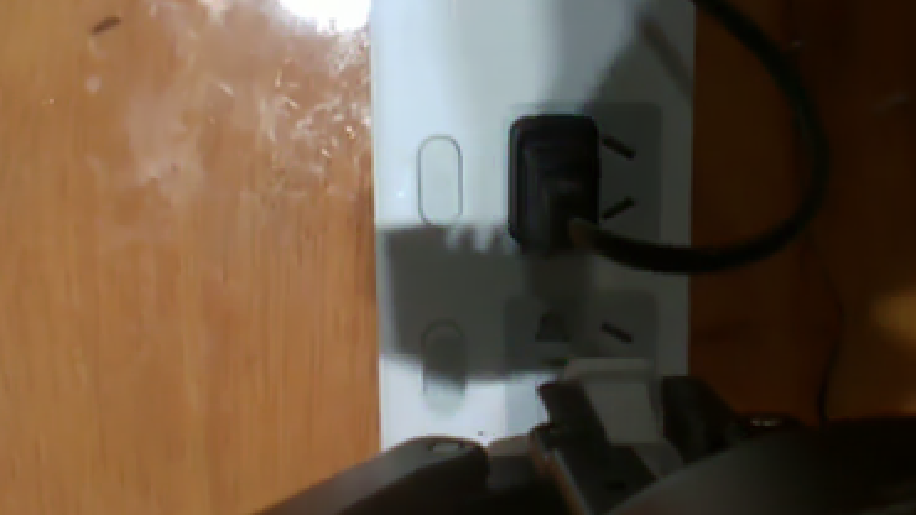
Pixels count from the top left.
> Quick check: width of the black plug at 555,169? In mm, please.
18
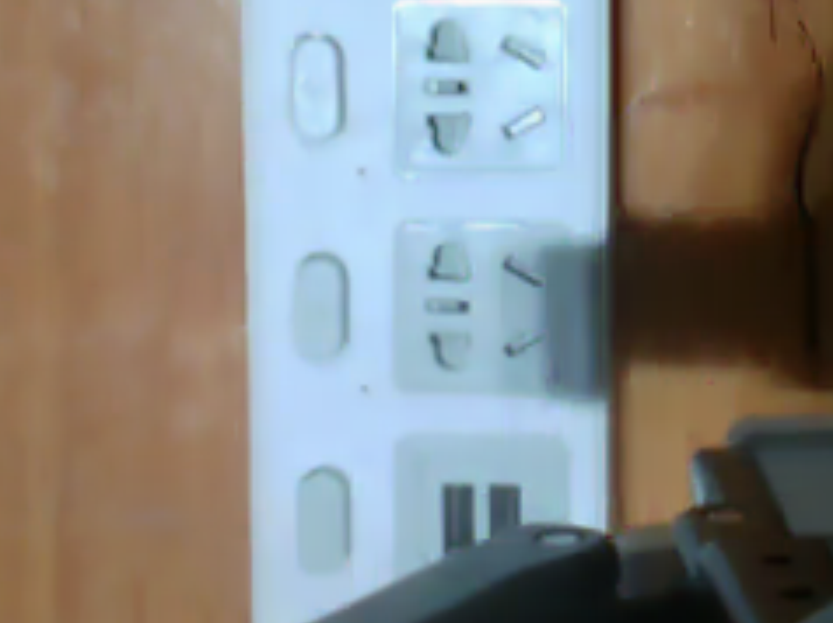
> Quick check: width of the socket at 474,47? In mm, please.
31
